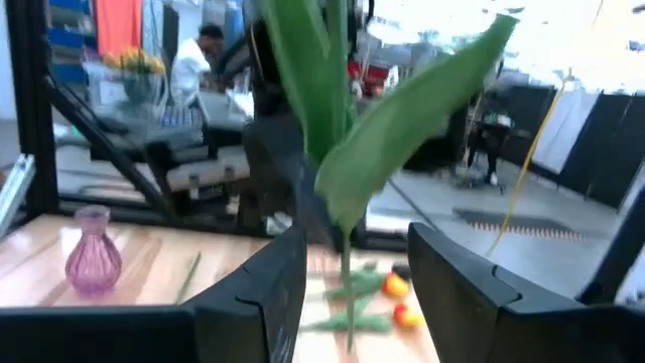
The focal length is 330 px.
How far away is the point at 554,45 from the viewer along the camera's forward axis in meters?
4.558

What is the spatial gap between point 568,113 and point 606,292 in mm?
4260

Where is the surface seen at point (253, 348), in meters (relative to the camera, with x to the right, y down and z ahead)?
(-0.013, 0.028, 0.055)

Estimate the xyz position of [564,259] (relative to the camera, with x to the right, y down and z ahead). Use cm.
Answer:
(216.7, 69.3, 295.1)

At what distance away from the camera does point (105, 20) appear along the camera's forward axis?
3468 mm

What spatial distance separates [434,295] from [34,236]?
659mm

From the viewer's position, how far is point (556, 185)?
17.862 ft

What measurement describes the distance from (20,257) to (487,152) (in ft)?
17.001

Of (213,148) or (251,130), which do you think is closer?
(251,130)

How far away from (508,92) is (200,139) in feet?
17.203

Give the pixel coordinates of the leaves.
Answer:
(383,132)

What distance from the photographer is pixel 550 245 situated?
10.581 feet

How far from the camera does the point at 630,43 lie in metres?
4.201

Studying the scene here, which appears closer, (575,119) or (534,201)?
(534,201)

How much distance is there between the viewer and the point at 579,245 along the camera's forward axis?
3372 millimetres

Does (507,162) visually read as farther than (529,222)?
Yes

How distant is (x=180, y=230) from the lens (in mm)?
616

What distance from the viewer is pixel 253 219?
25.07 inches
